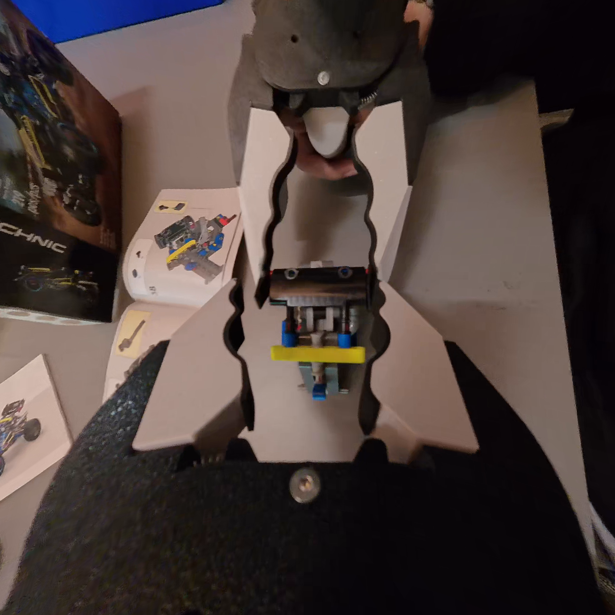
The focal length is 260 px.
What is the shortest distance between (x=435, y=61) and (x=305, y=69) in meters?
0.133

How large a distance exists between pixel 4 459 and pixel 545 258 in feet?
1.622

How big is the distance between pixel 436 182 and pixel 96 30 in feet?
1.628

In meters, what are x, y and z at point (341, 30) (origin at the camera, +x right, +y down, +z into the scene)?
(0.016, -0.133, 0.124)

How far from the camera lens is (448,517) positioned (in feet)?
0.150

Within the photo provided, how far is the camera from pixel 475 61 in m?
0.194

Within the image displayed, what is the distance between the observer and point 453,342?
0.299ft

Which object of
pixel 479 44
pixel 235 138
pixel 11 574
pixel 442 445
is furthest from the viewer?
pixel 11 574

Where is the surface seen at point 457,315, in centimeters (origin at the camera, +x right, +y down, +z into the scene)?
(11.3, 0.6, 19.5)

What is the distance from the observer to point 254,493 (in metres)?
0.049

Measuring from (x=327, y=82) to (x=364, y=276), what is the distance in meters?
0.100

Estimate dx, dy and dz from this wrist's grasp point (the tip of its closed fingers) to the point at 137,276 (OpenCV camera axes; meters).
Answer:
(-0.153, -0.013, 0.079)

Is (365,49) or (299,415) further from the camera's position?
(299,415)

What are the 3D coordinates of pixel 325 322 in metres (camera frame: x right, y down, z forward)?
(0.011, 0.009, 0.157)

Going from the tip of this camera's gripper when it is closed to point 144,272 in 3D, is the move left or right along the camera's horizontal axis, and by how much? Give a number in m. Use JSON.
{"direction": "left", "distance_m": 0.145}

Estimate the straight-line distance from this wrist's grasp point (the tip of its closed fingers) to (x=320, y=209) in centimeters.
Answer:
11.3

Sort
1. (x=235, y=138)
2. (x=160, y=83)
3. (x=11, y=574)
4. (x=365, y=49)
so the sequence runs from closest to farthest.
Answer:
1. (x=365, y=49)
2. (x=235, y=138)
3. (x=11, y=574)
4. (x=160, y=83)

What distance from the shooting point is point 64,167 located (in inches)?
8.87

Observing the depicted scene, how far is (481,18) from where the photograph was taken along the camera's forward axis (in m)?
0.174

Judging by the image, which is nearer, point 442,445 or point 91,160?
point 442,445

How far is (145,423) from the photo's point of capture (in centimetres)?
6.4

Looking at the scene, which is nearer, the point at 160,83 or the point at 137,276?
the point at 137,276

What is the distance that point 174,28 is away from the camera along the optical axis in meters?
0.326

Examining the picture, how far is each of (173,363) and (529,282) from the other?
235mm

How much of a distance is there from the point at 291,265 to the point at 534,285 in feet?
0.609

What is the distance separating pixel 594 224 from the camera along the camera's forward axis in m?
0.187

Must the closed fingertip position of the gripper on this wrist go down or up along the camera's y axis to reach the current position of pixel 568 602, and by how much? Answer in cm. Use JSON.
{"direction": "down", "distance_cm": 6.0}
